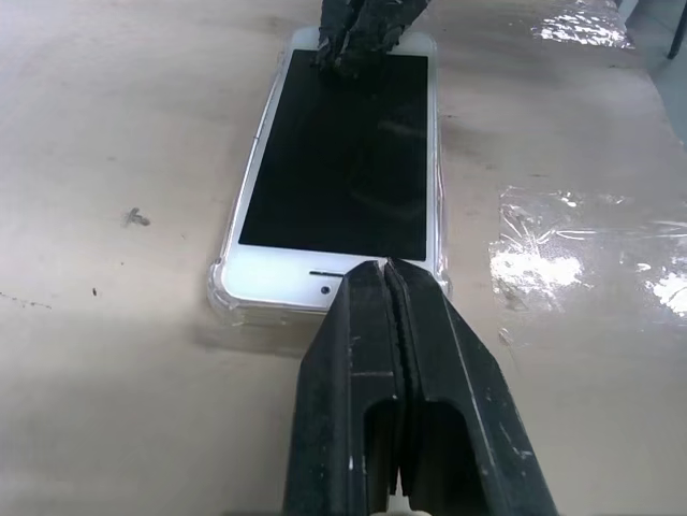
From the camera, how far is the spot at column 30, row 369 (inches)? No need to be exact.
4 in

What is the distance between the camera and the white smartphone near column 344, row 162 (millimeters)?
126 mm

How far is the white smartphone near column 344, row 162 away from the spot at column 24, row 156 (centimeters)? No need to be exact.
11 cm

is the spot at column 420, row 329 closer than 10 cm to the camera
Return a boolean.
true

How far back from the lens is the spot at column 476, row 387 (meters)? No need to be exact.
0.06 m

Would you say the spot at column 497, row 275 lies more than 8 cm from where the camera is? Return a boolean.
true

